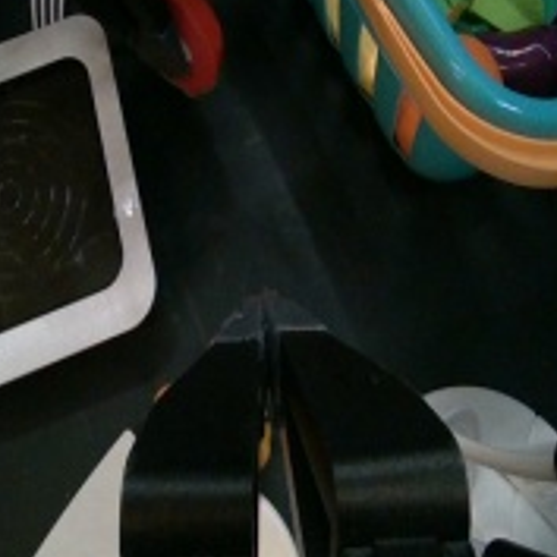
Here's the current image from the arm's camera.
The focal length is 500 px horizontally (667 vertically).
> what is distance of the surface at (341, 202) to the camera
Answer in millimeters.
about 310 millimetres
> closer one? the surface at (495, 152) / the surface at (1, 287)
the surface at (495, 152)
> Need depth of the surface at (99, 344) from the camera. Answer in millimeters.
about 281 millimetres
> Straight-line distance, the surface at (1, 287) to the surface at (495, 152), in millimeters?
about 250 millimetres
> Can you tell how far the surface at (243, 237) is from the camera, in millimeters?
about 302 millimetres
> Less than 200 millimetres from the camera: is that where the surface at (118, 108) is?
nope
> Has the surface at (136, 105) got more than 500 millimetres of space between it and the camera?
nope
